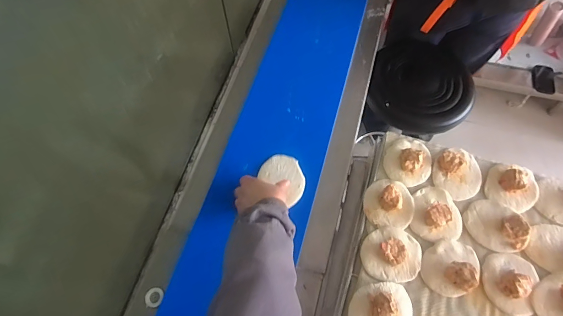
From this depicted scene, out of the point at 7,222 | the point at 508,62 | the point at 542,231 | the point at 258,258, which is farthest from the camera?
the point at 508,62

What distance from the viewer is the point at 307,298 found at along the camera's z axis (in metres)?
0.595

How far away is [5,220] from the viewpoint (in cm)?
131.6

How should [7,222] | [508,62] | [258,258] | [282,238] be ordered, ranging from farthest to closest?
1. [508,62]
2. [7,222]
3. [282,238]
4. [258,258]

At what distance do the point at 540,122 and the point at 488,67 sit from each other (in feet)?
1.245

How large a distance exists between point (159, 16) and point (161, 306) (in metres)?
0.631

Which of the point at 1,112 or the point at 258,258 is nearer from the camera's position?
the point at 258,258

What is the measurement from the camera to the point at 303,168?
70.2 cm

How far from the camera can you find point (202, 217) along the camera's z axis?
2.200ft

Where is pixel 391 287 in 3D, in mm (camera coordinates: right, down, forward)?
(179, 211, 571)

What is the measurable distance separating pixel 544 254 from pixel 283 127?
20.54 inches

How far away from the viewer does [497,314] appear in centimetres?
55.4

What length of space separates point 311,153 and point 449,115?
55.3cm

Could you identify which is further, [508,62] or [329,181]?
[508,62]

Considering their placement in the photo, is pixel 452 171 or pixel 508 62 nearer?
pixel 452 171

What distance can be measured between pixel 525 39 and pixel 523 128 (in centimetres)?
44.6

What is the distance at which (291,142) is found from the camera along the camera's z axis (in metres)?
0.729

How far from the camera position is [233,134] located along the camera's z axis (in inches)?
29.27

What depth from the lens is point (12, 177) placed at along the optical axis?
1369 millimetres

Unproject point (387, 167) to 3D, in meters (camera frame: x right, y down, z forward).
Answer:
(0.208, 0.019, 0.685)

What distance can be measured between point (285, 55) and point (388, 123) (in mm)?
371

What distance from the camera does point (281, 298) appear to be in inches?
15.32

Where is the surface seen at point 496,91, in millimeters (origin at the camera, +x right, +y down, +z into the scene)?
(1073, -332, 1725)
